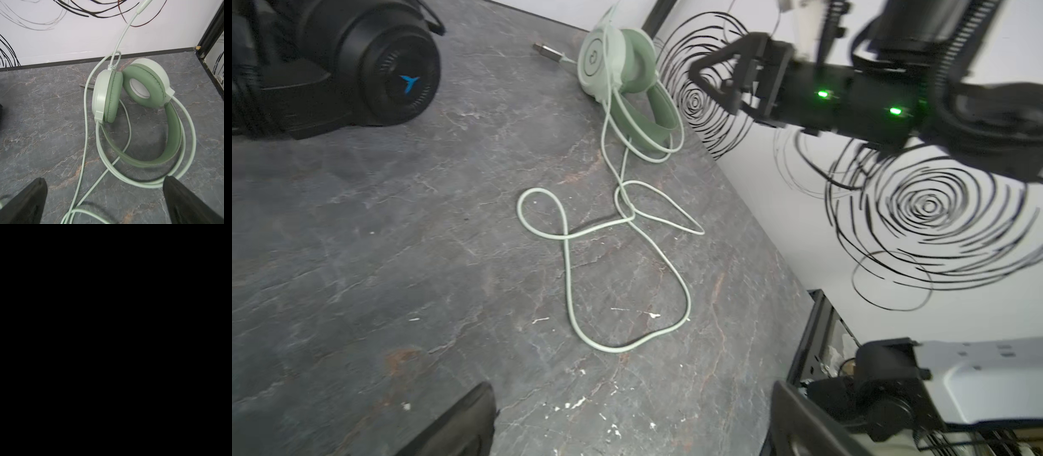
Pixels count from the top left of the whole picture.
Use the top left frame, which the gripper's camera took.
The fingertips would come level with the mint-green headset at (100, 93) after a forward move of 14.8 centimeters.
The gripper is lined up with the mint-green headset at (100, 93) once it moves 0.5 centimeters left and 1.4 centimeters up.
